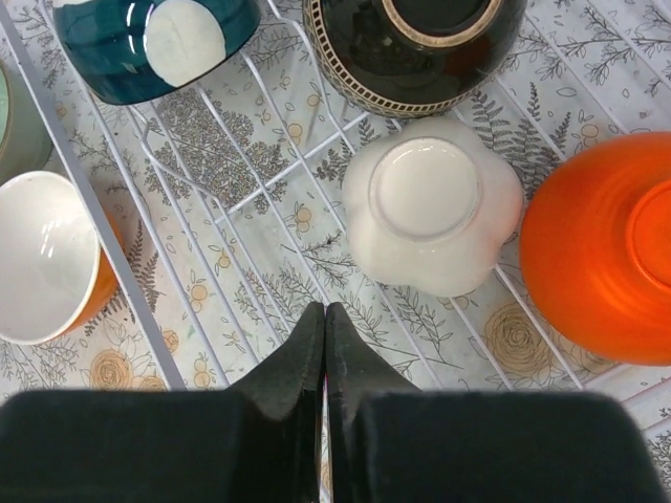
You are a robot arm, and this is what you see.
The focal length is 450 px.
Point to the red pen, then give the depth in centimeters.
No red pen in view, so I can't say.
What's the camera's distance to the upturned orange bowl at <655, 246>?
Maybe 17.5 cm.
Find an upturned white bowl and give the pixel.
<432, 204>
